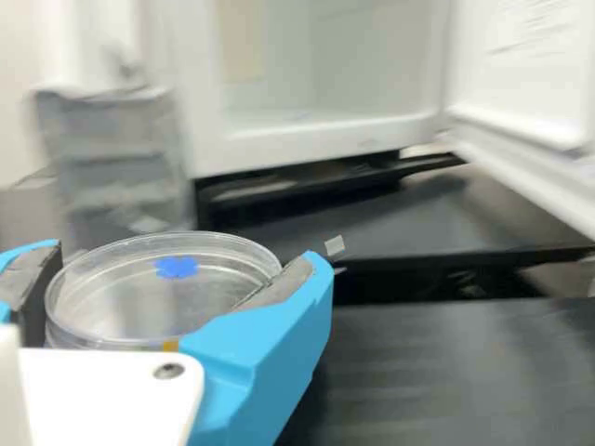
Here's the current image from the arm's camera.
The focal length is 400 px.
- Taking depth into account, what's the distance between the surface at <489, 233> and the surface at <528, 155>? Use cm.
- 6.7 cm or so.
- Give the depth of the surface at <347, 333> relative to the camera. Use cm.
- I'd say 18.6 cm.
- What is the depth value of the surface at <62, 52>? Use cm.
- It's about 26.2 cm away.
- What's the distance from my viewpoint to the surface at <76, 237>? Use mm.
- Roughly 294 mm.
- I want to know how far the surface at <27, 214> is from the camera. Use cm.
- Somewhere near 41.9 cm.
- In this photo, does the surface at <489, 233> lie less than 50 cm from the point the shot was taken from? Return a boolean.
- true
